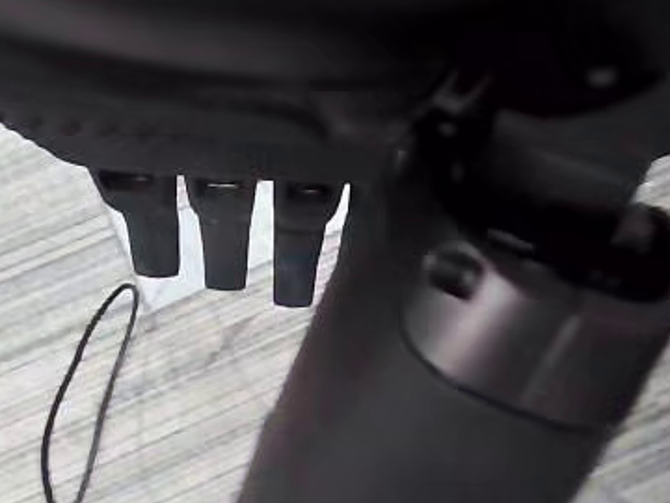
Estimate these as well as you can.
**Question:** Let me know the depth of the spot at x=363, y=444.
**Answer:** roughly 8.4 centimeters

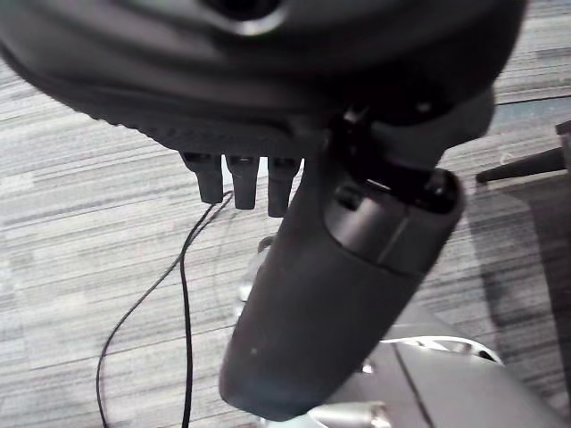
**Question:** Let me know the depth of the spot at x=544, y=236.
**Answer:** roughly 62.4 centimeters

